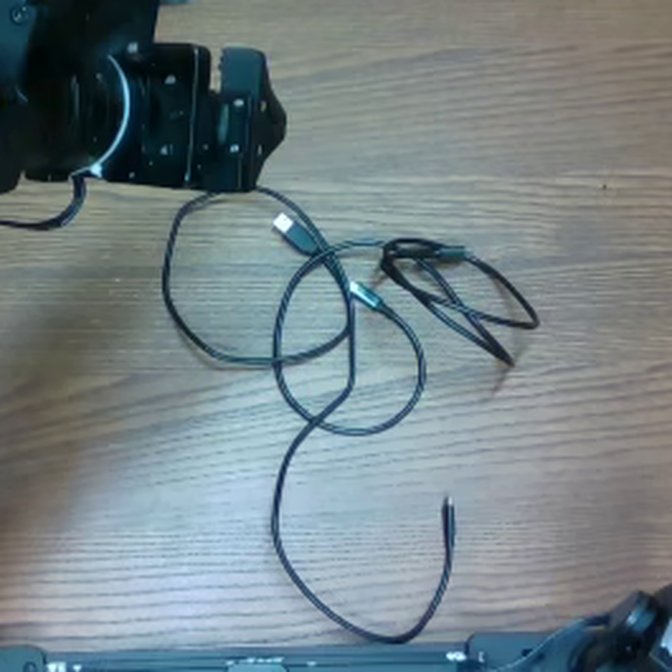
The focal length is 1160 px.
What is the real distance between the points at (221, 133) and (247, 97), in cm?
2.0
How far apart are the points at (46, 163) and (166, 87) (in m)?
0.069
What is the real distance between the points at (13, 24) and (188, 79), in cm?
11.6
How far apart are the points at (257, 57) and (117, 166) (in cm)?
8.1
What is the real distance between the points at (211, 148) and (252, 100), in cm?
2.9
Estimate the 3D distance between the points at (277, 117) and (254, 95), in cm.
5.7
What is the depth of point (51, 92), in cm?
46.3
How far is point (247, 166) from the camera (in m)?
0.524
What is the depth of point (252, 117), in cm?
52.5
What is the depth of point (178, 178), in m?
0.517
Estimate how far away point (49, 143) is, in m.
0.472
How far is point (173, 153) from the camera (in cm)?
51.9
